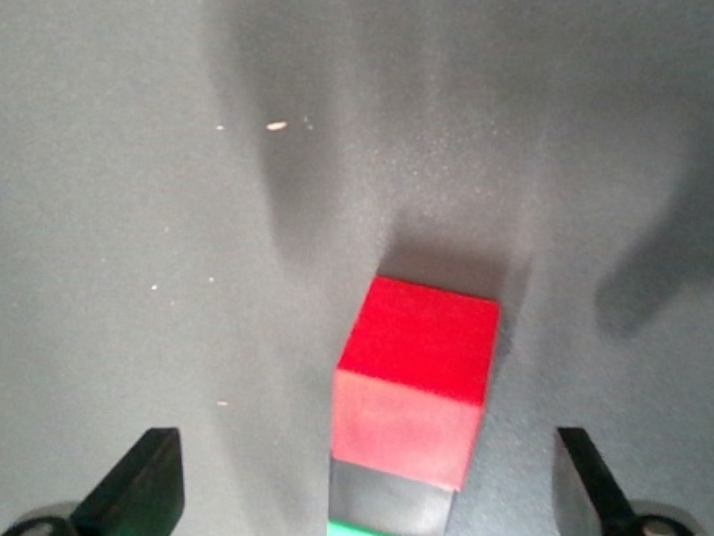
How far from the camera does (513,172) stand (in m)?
0.137

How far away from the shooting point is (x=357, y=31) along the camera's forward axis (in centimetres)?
12.7

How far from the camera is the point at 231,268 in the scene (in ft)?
0.588

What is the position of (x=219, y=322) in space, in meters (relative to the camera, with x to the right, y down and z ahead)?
(-0.041, 0.016, 0.194)

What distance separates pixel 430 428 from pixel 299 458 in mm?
98

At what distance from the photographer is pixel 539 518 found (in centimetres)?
21.1

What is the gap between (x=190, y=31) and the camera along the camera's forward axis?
138 mm

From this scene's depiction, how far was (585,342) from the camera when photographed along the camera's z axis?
161mm

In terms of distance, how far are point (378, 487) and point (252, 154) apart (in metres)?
0.089

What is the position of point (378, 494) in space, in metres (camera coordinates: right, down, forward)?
(0.006, 0.058, 0.165)

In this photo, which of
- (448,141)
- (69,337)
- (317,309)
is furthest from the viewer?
(69,337)

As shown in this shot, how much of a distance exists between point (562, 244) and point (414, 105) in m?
0.048

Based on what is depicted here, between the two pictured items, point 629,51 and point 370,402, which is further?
point 370,402

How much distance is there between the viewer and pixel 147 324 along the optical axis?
0.669 feet

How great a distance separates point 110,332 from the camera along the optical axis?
8.35 inches

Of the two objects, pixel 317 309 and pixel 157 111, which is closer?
pixel 157 111

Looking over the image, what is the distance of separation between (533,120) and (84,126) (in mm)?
112

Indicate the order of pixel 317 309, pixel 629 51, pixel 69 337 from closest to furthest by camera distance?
pixel 629 51 < pixel 317 309 < pixel 69 337

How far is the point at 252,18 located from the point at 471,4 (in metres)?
0.046

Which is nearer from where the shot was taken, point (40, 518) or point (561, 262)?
point (40, 518)

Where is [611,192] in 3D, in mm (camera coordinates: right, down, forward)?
(55, -17, 133)

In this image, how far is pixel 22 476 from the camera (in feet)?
0.962

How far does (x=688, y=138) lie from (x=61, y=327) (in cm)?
19.6
